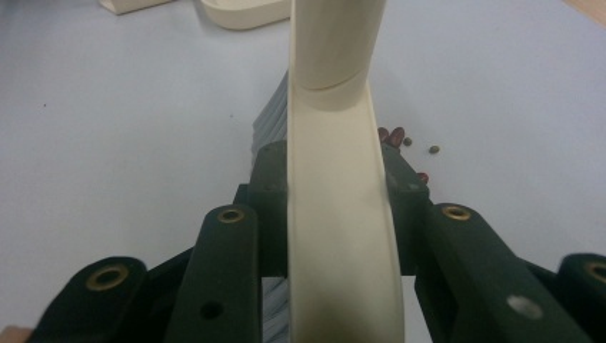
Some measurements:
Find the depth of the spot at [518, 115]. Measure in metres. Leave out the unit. 0.193
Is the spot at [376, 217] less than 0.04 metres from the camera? no
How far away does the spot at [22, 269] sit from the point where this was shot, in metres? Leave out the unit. 0.152
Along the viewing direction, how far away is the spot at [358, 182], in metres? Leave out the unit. 0.083
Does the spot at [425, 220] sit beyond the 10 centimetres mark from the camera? no
